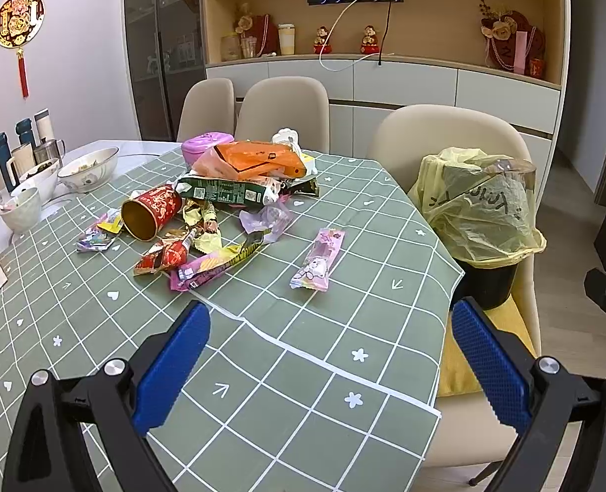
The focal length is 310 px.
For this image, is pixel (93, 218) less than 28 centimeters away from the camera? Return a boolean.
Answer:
false
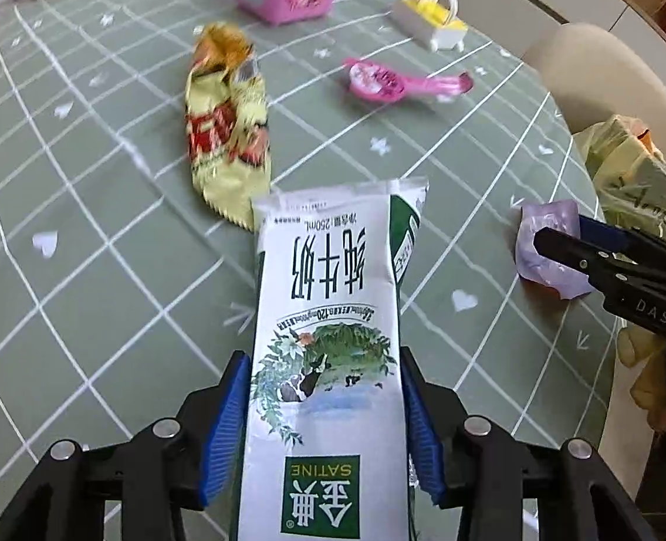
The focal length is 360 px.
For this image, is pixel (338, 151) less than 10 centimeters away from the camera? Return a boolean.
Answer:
false
